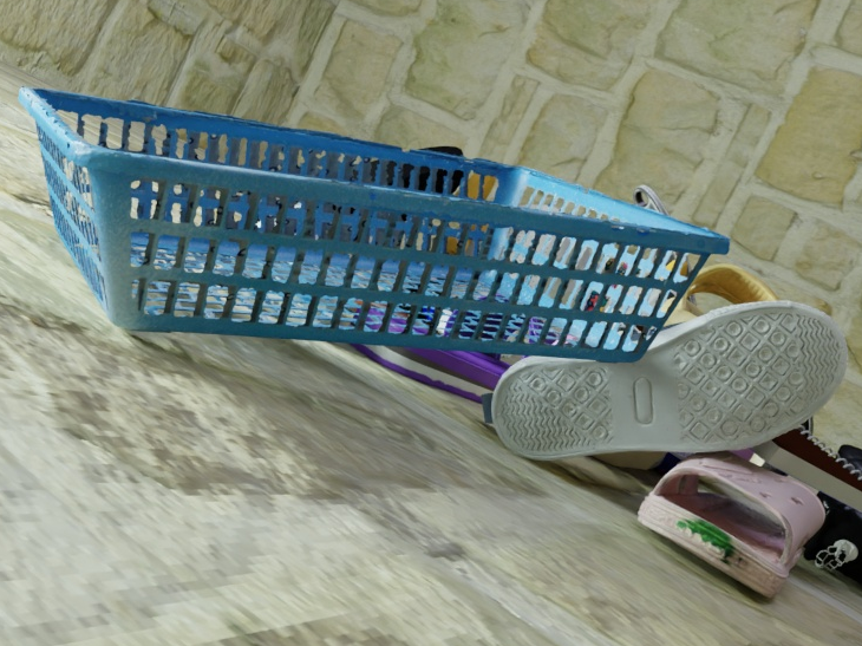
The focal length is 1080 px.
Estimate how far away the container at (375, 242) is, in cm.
63.9
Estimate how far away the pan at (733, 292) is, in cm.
119.1
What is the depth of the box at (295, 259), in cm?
85.4
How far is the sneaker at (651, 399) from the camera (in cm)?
71.3
